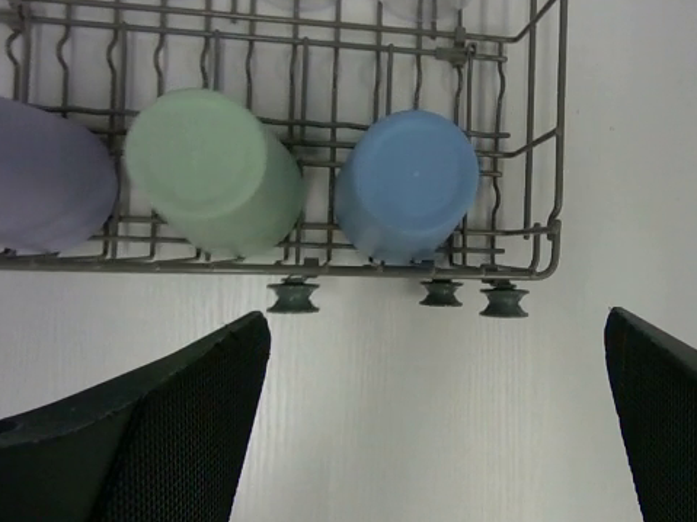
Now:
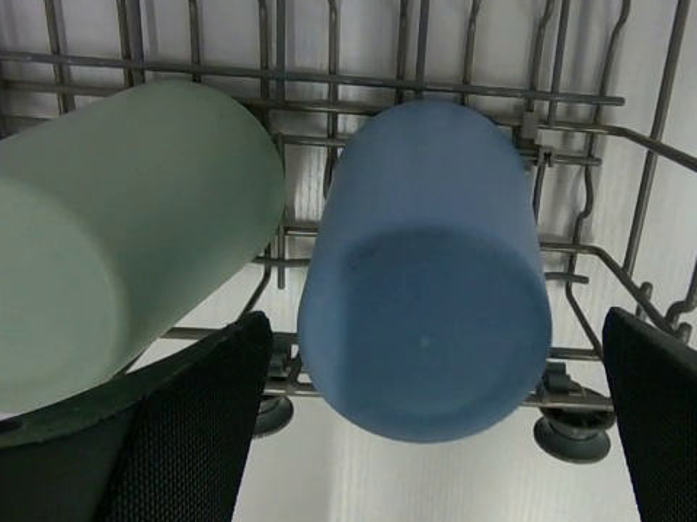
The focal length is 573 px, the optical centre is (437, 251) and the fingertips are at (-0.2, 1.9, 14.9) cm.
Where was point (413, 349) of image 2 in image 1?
[411, 178]
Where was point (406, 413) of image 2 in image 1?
[410, 213]
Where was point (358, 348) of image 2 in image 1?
[383, 176]
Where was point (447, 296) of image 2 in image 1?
[425, 149]
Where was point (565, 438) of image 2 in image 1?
[499, 301]
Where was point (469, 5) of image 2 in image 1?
[414, 86]
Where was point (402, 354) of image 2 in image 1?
[406, 179]
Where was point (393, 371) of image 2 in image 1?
[402, 189]
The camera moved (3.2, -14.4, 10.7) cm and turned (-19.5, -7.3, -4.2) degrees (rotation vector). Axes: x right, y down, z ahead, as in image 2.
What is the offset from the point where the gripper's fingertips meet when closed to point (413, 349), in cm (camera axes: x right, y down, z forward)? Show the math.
Same point in image 1: (411, 178)
Lens distortion: small
Without the rotation = (411, 178) rotated by (19.5, 7.3, 4.2) degrees = (500, -38)
Parallax in y = -38 - 349 = -387 px
Pixels from centre = -38 - 251 = -289 px
Depth = (focal length × move down - pixels from centre × move ahead) / parallax = (573 × (-14.4) - (-289) × 10.7) / (-387) = (-8251.2 - (-3092.3)) / (-387) = -5158.9 / (-387) = 13.3 cm
Right of the camera = (x - centre x) × depth / focal length = (413 - 437) × 13.3 / 573 = -0.6 cm
Down from the camera = (y - centre y) × depth / focal length = (349 - 251) × 13.3 / 573 = 2.3 cm
From the fingertips = (right, down, depth) - fingertips = (-0.6, 2.3, 13.3) - (-0.2, 1.9, 14.9) = (-0.4, 0.4, -1.6) cm
Would the fingertips close on that exact spot? yes
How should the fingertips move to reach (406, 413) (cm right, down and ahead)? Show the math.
Same point in image 1: (410, 213)
Lens distortion: small
Without the rotation = (410, 213) rotated by (19.5, 7.3, 4.2) degrees = (495, 5)
Parallax in y = 5 - 413 = -408 px
Pixels from centre = 5 - 251 = -246 px
Depth = (focal length × move down - pixels from centre × move ahead) / parallax = (573 × (-14.4) - (-246) × 10.7) / (-408) = (-8251.2 - (-2632.2)) / (-408) = -5619 / (-408) = 13.8 cm
Right of the camera = (x - centre x) × depth / focal length = (406 - 437) × 13.8 / 573 = -0.7 cm
Down from the camera = (y - centre y) × depth / focal length = (413 - 251) × 13.8 / 573 = 3.9 cm
From the fingertips = (right, down, depth) - fingertips = (-0.7, 3.9, 13.8) - (-0.2, 1.9, 14.9) = (-0.5, 2.0, -1.1) cm
Would the fingertips close on that exact spot? yes
